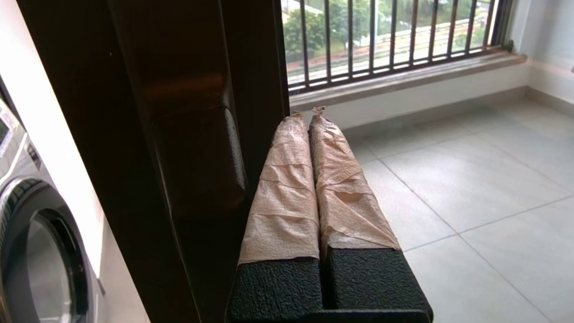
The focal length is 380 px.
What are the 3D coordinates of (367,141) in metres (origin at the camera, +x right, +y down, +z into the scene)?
(0.467, -0.121, 2.266)

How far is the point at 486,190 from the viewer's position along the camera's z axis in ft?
6.040

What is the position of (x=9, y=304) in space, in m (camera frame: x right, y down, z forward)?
(-0.450, 0.232, 0.604)

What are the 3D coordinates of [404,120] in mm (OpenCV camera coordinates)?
(710, -249, 2340)

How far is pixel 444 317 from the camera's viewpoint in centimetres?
128.5

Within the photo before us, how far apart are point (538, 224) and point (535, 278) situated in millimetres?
314

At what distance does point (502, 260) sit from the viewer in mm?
1482

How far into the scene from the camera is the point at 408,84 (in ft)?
7.306

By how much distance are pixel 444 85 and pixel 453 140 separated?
33.6 cm

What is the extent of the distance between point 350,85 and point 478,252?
3.682 ft

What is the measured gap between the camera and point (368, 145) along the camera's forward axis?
2235 mm

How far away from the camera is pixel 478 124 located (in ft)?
7.519

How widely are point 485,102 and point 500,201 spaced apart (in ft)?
2.986

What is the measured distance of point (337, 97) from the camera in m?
2.134

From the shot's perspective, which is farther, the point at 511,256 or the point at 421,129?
the point at 421,129

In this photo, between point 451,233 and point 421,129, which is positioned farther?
point 421,129

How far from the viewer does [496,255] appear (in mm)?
1507

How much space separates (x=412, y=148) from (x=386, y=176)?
318 millimetres

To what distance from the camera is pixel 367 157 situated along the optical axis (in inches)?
84.06

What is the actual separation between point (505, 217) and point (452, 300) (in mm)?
557
